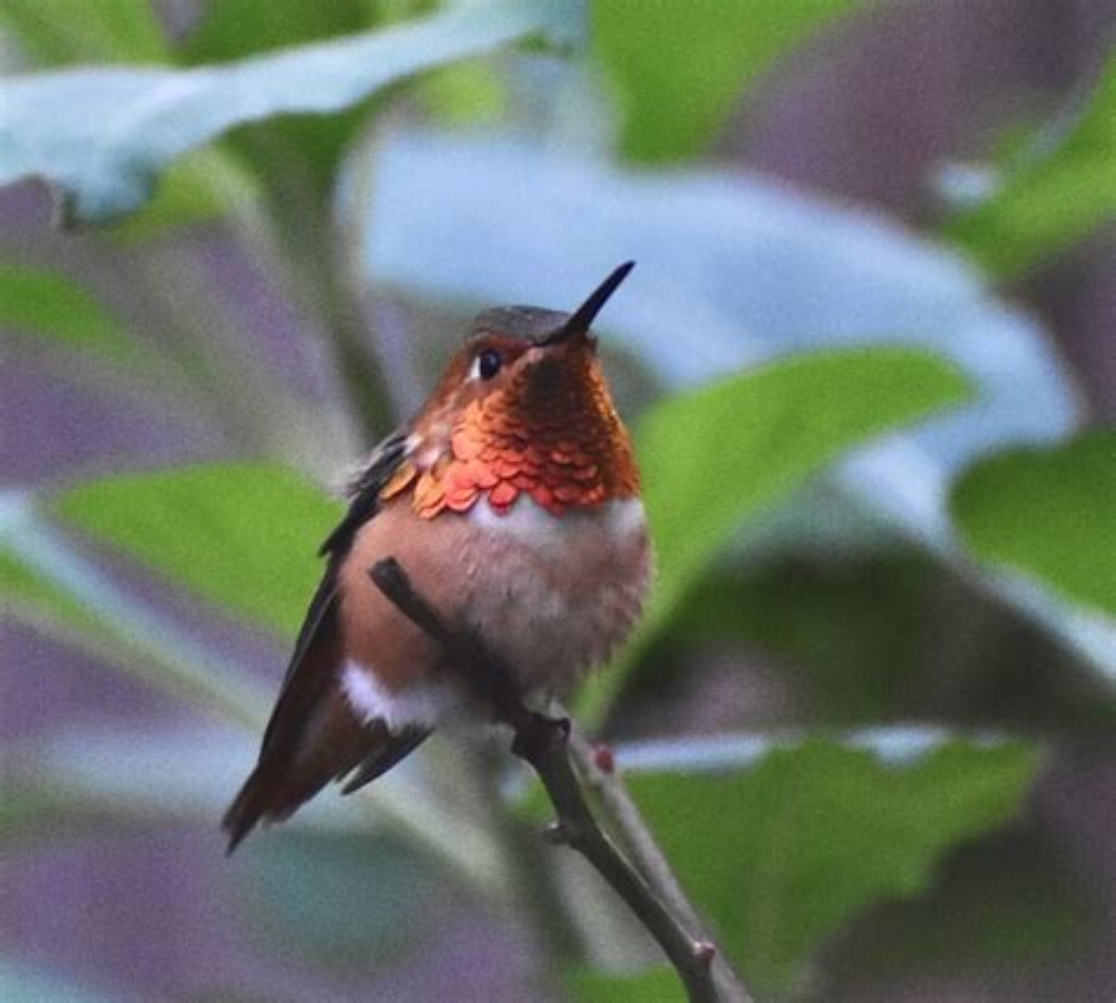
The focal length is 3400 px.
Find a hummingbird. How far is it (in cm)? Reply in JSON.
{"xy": [465, 549], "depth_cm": 35.4}
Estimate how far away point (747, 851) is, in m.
0.503
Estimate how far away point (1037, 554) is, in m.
0.511
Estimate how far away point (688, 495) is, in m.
0.504
